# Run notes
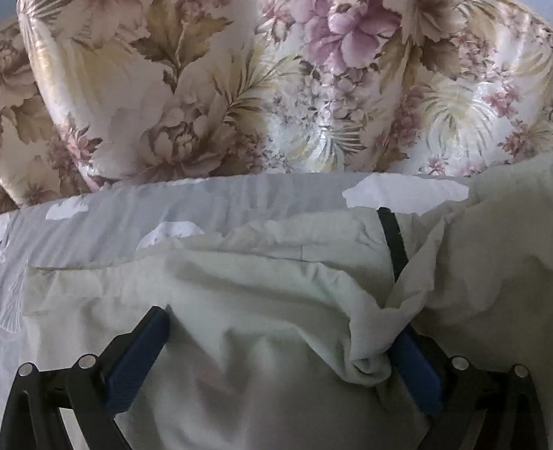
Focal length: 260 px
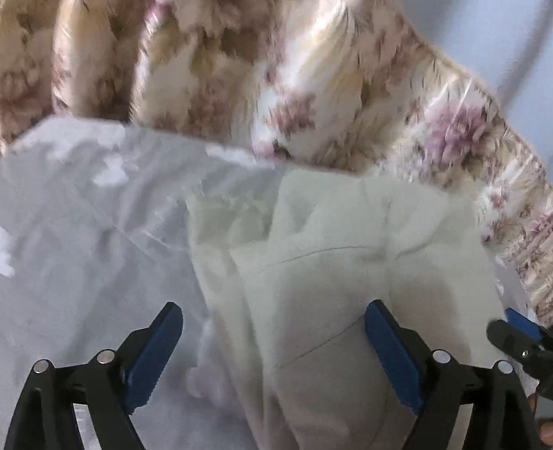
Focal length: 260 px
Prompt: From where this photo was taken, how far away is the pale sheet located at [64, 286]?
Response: 11.8 cm.

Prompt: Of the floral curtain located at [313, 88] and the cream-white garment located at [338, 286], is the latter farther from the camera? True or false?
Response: False.

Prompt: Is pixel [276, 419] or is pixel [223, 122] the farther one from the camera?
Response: Pixel [223, 122].

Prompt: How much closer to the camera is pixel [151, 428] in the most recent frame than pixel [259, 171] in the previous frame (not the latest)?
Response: 27.8 cm.

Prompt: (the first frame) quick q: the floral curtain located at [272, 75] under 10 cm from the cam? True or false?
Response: False.

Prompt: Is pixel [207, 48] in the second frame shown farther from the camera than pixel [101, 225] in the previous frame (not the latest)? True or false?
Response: True.

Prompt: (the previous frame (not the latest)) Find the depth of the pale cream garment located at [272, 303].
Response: 11.4 cm.

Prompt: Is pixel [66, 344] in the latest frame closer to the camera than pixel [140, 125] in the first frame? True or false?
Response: True.

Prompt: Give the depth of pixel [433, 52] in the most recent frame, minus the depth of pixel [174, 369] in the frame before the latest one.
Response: 16.6 cm.

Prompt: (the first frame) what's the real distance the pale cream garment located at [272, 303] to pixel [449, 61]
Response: 35.2 cm.

